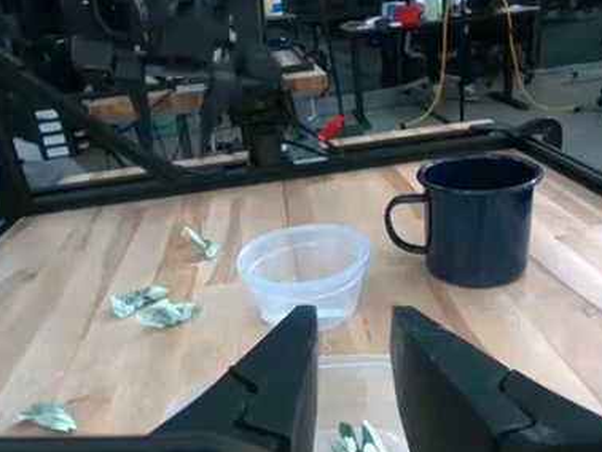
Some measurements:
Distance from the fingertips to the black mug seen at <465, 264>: 13.5 inches.
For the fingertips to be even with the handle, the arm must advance 13.6 inches.
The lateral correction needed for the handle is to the right.
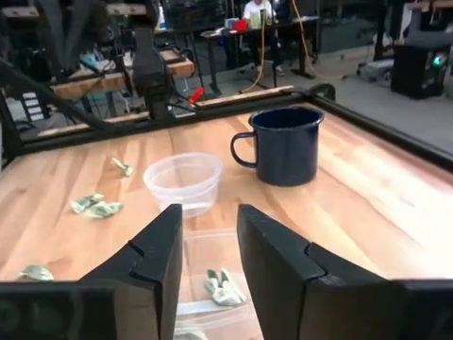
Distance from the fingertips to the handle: 14.1 inches.
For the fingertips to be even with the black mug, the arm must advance 11.9 inches.
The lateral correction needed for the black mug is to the right.
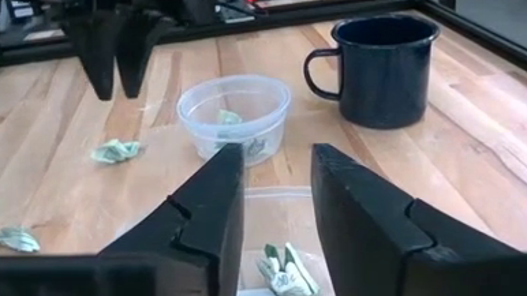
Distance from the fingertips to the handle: 14.1 inches.
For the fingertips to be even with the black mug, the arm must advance 11.5 inches.
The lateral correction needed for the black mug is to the right.
